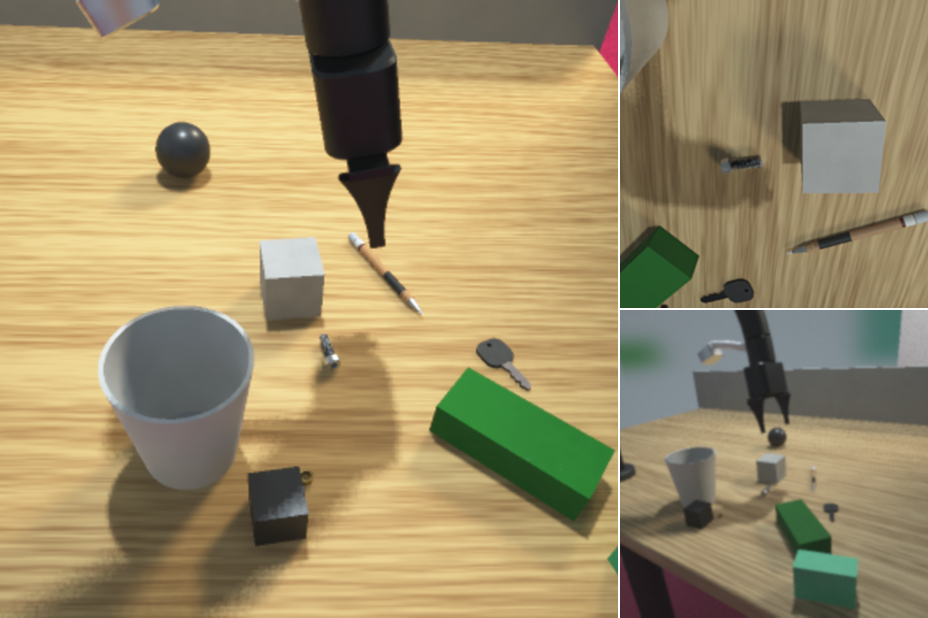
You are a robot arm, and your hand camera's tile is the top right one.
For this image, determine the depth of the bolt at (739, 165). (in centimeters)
26.9
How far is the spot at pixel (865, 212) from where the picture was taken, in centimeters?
29.3
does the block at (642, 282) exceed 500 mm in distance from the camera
no
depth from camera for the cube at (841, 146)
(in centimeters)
21.9
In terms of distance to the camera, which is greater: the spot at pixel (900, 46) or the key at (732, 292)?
key at (732, 292)
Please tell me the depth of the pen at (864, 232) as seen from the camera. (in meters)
0.292
